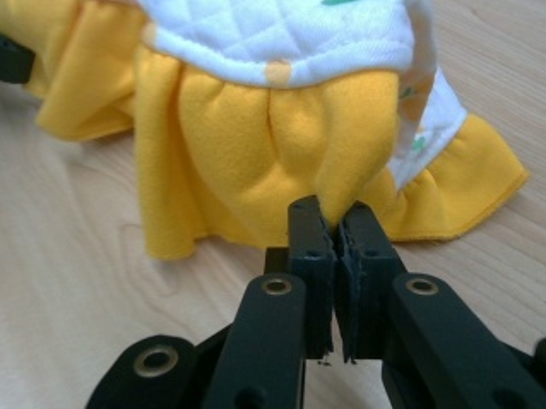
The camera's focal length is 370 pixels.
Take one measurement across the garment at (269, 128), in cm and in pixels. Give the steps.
Actual size ≈ 20.0 cm
Endpoints: (47, 128), (492, 128)
Size in pixels = 492 - 47 = 445 px
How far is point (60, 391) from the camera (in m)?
0.13
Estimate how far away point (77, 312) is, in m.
0.15
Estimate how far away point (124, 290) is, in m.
0.15
